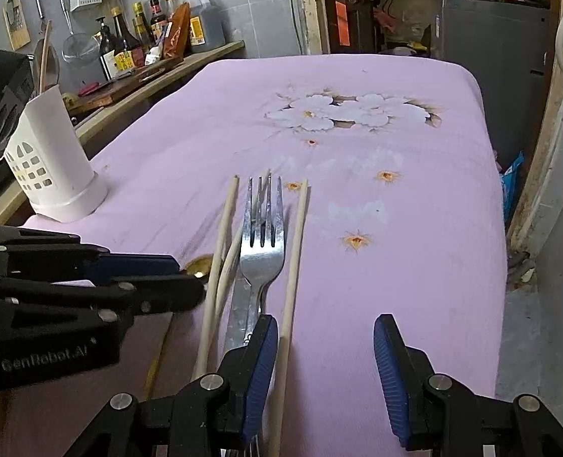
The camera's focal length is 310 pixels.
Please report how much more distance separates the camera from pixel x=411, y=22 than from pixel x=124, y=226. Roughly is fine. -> 49 inches
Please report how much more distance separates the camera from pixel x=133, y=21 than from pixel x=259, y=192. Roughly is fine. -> 23 inches
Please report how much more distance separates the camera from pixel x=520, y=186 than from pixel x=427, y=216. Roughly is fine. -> 26 inches
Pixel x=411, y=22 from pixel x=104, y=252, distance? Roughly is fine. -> 80 inches
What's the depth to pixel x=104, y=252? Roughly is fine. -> 6 inches
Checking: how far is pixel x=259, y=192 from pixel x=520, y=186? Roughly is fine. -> 42 inches
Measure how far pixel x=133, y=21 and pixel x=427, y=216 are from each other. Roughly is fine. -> 44 inches
